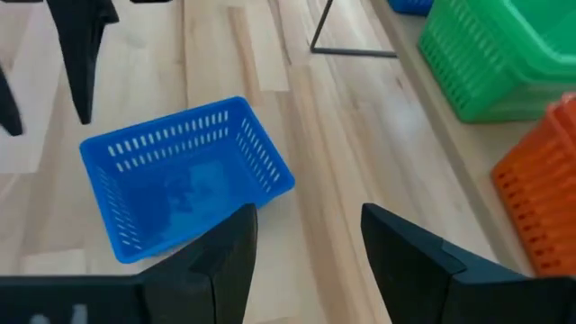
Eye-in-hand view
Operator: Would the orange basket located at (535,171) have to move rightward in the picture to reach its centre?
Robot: no
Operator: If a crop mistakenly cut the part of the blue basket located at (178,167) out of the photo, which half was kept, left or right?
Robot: right
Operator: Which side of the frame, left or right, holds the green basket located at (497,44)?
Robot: right
